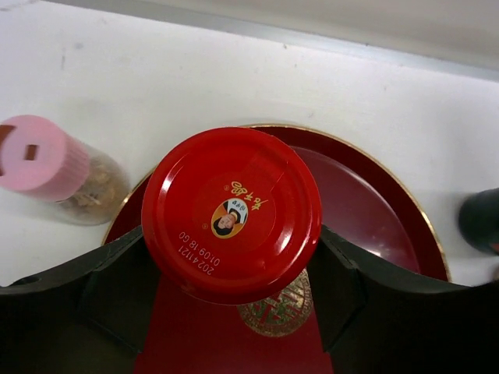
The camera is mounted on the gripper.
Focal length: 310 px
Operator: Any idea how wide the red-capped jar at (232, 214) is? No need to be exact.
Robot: About 63 mm
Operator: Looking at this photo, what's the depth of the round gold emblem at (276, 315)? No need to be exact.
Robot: About 263 mm
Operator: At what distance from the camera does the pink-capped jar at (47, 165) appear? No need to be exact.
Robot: About 172 mm
